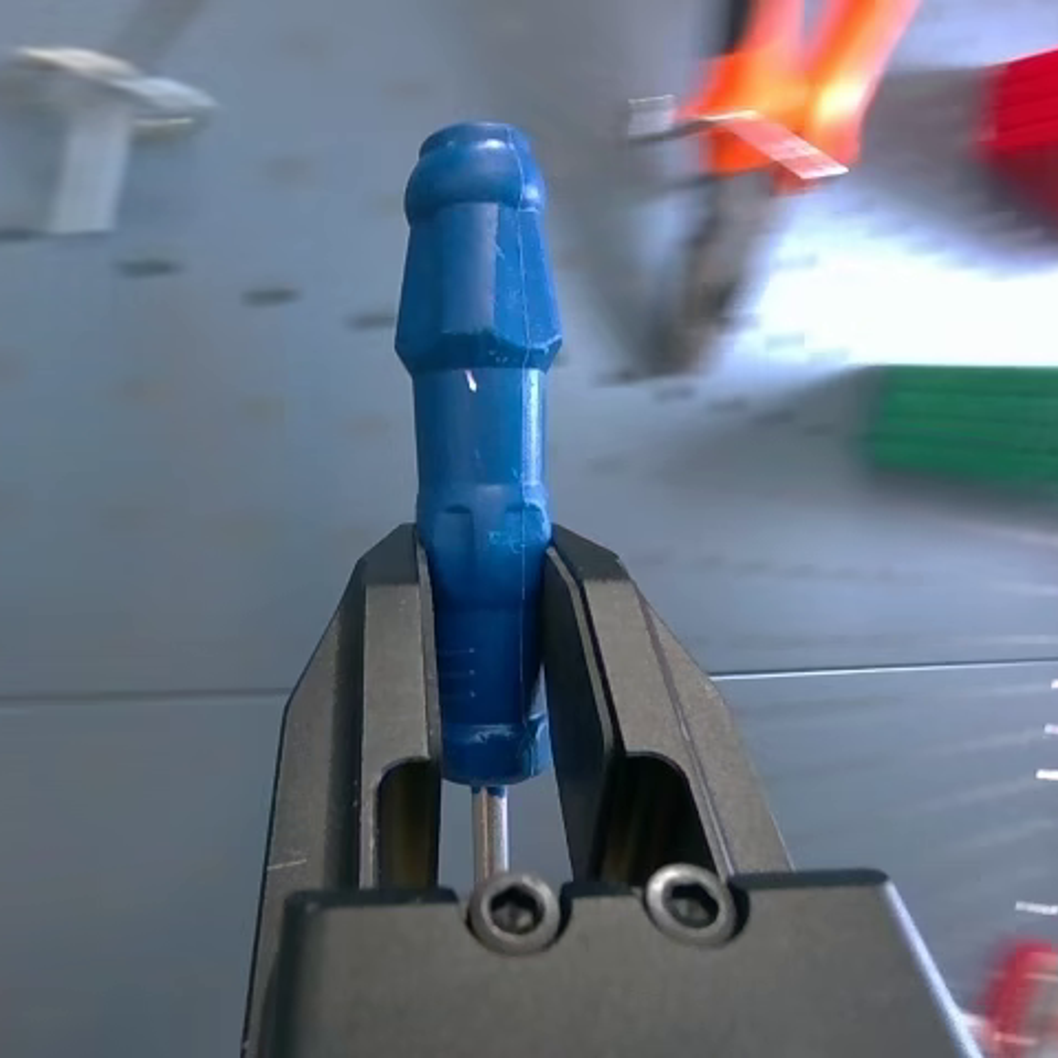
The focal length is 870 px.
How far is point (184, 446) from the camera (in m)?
0.165
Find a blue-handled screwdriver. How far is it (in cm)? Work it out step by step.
Pixel: (479, 441)
Edge pixels: (478, 124), (478, 787)
Apparent size = 787 − 124 = 663 px
Actual size ≈ 8.9 cm
Distance = focal length × actual size / apparent size = 870 × 8.9 / 663 = 11.7 cm
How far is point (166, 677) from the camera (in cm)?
17.2
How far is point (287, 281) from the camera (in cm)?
16.9
